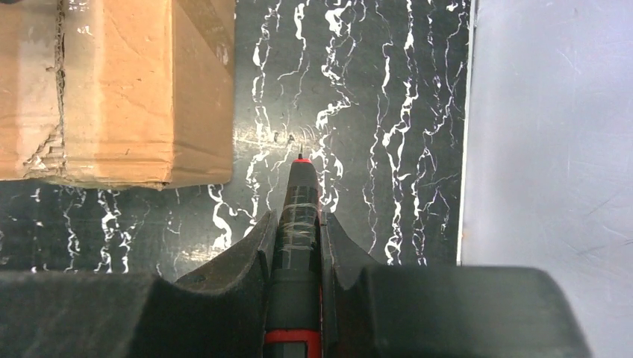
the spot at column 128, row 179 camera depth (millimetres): 210
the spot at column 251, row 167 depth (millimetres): 449
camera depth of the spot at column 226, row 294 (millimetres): 60
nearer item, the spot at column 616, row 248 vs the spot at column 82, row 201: spot at column 616, row 248
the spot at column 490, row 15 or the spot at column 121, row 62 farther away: spot at column 490, row 15
